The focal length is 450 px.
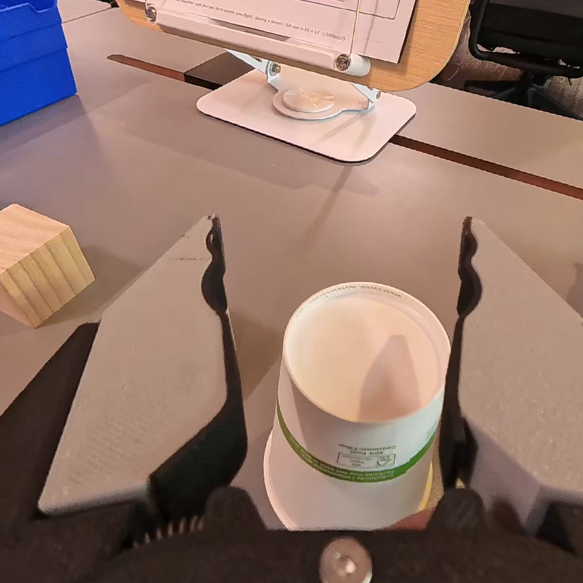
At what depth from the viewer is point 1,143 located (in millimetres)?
471

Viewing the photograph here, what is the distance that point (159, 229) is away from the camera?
378 millimetres

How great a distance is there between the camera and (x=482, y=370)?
77mm

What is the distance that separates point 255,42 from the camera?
360mm

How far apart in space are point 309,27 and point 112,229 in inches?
9.02

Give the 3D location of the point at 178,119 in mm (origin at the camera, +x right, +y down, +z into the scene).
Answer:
(-122, -193, 501)

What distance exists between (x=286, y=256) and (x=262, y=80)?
1.061 feet

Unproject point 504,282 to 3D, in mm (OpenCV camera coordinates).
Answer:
(49, -2, 97)

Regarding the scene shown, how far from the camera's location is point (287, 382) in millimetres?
157

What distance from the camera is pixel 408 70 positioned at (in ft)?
1.085

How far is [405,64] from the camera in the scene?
12.97 inches

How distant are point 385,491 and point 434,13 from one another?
1.049ft

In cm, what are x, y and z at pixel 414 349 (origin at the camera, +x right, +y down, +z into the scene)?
(4.4, 2.0, 15.3)

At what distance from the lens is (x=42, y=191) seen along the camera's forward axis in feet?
1.368

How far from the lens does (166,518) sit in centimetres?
7.0
